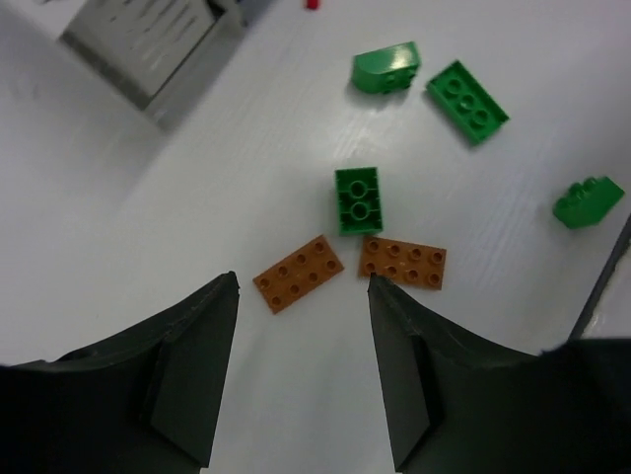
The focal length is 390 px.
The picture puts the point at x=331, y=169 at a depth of 30.6 cm.
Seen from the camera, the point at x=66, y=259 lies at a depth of 30.0 cm.
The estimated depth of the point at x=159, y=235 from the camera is 30.2 cm.
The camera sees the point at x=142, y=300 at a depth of 29.6 cm.
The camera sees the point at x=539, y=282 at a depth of 29.6 cm.
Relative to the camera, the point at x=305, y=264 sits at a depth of 29.0 cm.
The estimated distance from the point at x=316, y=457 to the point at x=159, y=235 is 20.6 cm.
